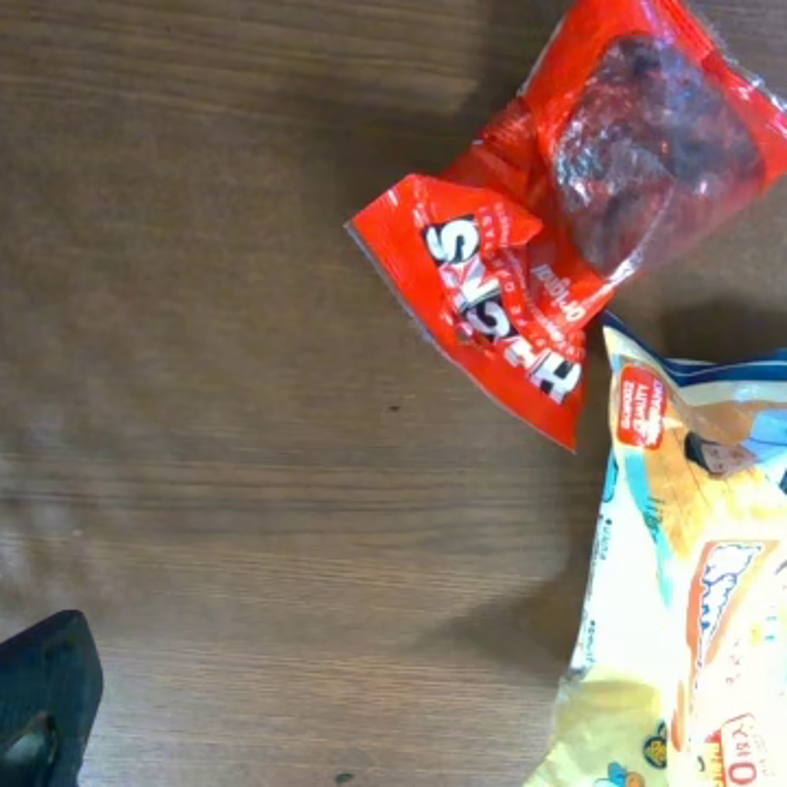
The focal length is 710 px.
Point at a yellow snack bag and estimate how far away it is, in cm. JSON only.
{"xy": [748, 440], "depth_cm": 24.6}
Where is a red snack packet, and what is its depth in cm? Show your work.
Pixel: (641, 141)
Endpoints: (444, 352), (726, 56)
Size in the image = sqrt((726 - 444)^2 + (352 - 56)^2) = 409 px
Real size: about 14.0 cm
Depth = focal length * real size / size in the image = 710 * 14.0 / 409 = 24.3 cm
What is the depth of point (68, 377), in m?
0.289
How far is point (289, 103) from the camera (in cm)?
27.2
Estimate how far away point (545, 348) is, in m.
0.251
